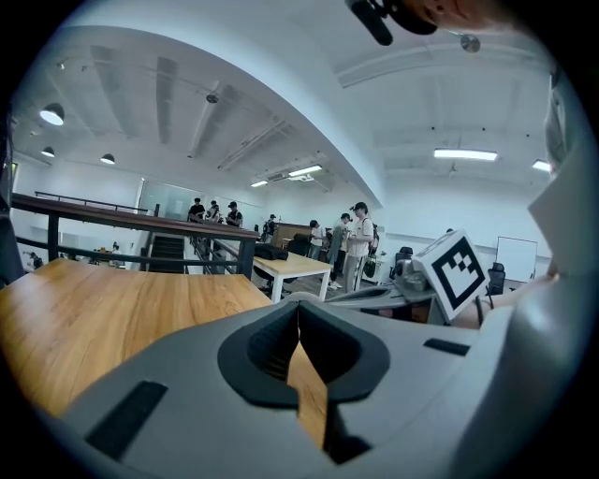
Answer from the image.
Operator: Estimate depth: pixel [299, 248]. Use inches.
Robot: 94.2 inches
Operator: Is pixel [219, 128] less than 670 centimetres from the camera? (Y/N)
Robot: Y
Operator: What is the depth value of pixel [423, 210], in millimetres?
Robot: 2870 millimetres
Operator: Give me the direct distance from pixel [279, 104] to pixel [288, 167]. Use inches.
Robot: 145.4 inches
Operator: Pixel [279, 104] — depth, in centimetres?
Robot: 97.6 centimetres
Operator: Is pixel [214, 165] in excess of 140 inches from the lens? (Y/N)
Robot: Y
